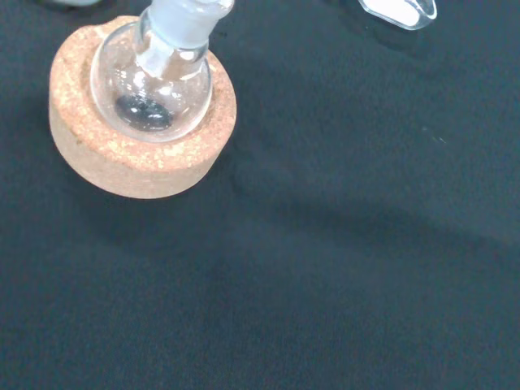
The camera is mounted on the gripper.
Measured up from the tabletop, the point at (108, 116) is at 31mm.
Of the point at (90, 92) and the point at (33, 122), the point at (90, 92) is higher.
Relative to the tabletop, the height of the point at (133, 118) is 32mm.
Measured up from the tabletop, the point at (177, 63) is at 55mm.
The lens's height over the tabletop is 209mm.
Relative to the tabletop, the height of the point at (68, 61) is 30mm.
